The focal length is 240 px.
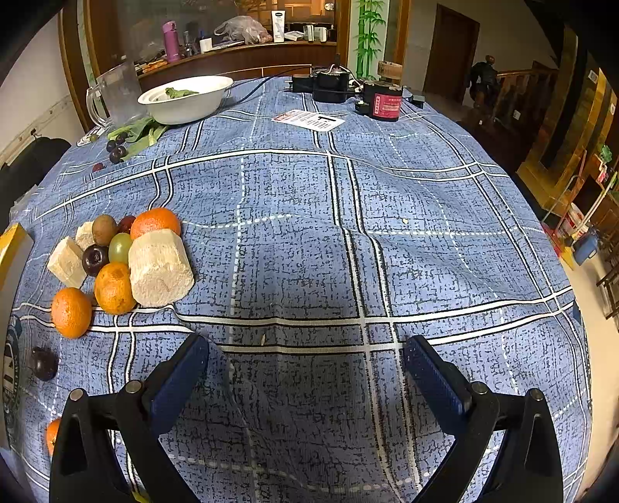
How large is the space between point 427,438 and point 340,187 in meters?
0.169

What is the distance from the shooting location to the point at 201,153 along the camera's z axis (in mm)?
172

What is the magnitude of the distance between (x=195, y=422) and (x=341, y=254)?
0.401ft

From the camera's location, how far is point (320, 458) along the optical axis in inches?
3.16

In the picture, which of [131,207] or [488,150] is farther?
[488,150]

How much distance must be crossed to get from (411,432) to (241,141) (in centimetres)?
28.2

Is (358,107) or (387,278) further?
(358,107)

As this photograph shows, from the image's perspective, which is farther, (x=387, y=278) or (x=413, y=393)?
(x=387, y=278)

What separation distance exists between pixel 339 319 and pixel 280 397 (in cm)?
5.0

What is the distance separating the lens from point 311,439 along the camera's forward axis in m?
0.086

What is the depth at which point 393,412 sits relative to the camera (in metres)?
0.093

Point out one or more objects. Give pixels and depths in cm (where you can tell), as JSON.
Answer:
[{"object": "kiwi", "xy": [103, 229], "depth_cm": 11.9}, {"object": "green grape", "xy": [120, 248], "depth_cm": 12.4}, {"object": "white bowl", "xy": [186, 99], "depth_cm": 22.6}, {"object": "glass jug", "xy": [116, 93]}, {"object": "dark plum", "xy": [94, 259]}, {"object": "paper card", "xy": [308, 119], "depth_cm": 26.7}]

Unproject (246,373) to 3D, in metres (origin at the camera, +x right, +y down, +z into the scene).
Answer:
(-0.029, 0.051, 0.103)

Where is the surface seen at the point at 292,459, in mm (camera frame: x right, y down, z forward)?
(-6, 86, 80)

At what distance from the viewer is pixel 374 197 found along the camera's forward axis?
16.4 centimetres

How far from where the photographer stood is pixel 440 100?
271.8 centimetres

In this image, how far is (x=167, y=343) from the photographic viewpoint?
0.110 metres

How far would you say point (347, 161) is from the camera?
0.178 metres
